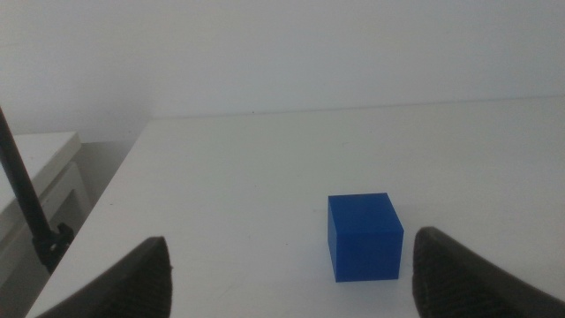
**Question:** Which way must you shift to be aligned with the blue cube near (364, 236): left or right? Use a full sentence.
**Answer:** With the gripper as reference, the blue cube near (364, 236) sits to the right.

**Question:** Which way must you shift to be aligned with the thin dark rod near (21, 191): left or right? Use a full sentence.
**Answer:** With the gripper as reference, the thin dark rod near (21, 191) sits to the left.

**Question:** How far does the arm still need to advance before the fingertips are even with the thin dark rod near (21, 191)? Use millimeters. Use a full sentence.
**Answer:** In the gripper's forward direction, the gap from the tips to the thin dark rod near (21, 191) measures 263mm.

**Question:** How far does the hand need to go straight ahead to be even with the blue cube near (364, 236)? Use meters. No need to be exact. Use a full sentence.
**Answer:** Looking down the gripper's axis, the fingertips are behind the blue cube near (364, 236) by 0.15m.

